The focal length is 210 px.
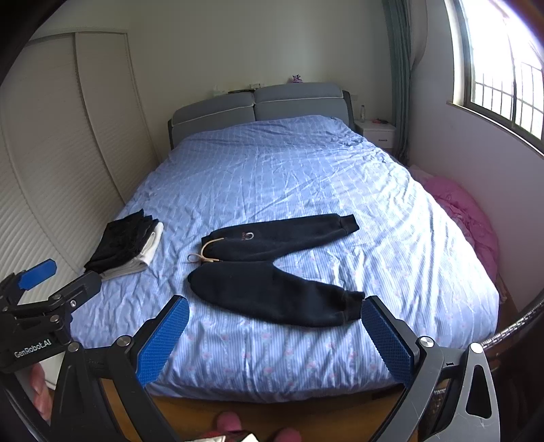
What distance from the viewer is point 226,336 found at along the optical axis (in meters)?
0.471

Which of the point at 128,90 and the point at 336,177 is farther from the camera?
the point at 128,90

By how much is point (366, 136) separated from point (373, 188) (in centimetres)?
145.4

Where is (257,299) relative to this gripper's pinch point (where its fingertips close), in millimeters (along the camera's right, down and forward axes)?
(-48, 139, 399)

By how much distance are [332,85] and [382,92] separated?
0.695 meters

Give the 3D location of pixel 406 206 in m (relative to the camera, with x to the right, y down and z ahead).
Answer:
(0.533, -0.106, 0.728)

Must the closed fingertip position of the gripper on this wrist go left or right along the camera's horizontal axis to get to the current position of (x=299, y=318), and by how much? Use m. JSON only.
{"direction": "right", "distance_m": 0.058}

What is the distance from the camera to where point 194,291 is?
0.565 meters

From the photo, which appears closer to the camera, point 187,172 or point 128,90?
point 187,172

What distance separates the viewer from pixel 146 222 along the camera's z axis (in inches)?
29.30

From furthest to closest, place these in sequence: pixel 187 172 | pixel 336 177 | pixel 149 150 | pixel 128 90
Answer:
1. pixel 149 150
2. pixel 128 90
3. pixel 187 172
4. pixel 336 177

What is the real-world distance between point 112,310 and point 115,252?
21.8 centimetres

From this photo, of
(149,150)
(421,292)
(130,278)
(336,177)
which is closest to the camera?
(421,292)

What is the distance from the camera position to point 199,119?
1.815 meters

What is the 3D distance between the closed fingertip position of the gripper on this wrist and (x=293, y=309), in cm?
39.8

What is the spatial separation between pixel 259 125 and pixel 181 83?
4.020 feet

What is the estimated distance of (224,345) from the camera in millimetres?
463

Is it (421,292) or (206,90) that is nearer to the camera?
(421,292)

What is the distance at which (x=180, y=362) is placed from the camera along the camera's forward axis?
16.99 inches

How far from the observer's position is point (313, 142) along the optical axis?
1341mm

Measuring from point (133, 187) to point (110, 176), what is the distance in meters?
0.386

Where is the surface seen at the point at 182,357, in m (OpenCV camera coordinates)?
(-0.244, 0.329, 0.437)

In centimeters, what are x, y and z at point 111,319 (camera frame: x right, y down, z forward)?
(-57.0, 30.3, 51.1)

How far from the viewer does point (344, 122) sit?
1790 millimetres

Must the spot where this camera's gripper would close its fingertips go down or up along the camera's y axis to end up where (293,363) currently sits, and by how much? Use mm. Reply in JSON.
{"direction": "down", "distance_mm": 274}

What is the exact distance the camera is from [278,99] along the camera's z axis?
5.735ft

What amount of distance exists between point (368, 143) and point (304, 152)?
507 millimetres
